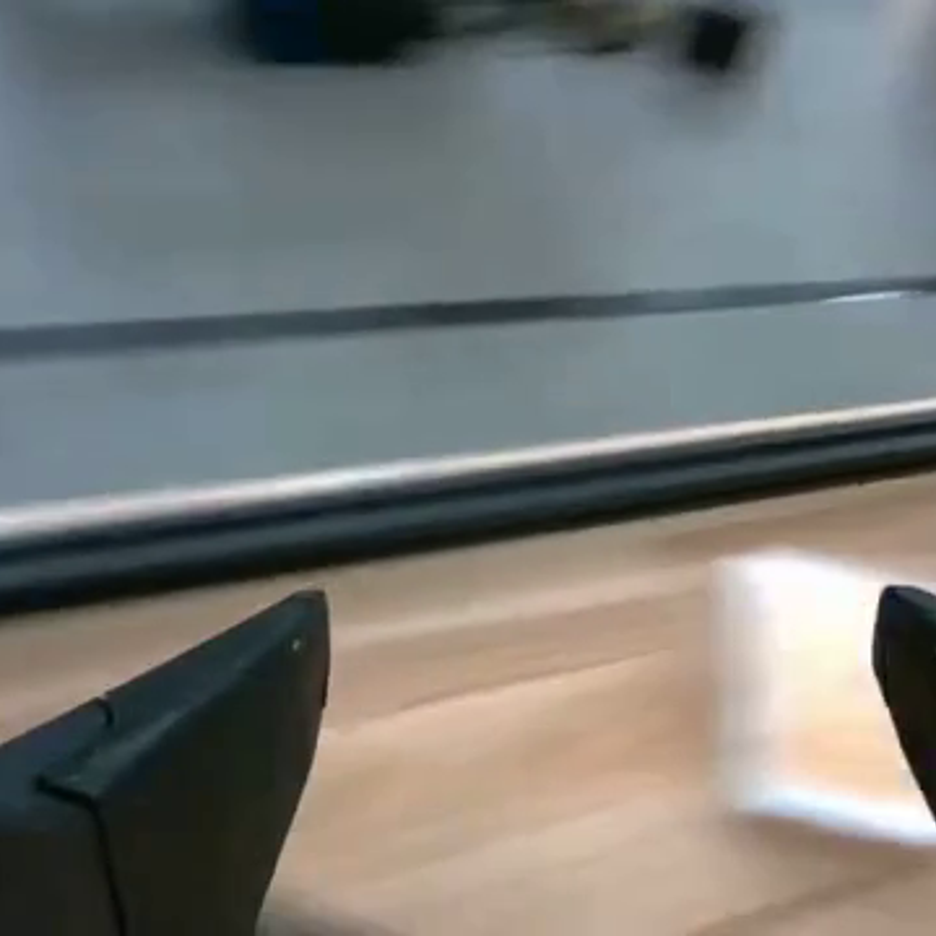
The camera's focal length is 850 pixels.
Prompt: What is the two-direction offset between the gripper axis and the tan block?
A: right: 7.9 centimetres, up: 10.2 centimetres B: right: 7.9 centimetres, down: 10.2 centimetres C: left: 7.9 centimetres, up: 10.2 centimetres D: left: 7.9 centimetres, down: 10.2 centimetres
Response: B

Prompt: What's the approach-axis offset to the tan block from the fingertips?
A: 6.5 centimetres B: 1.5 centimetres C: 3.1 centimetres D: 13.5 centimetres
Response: D

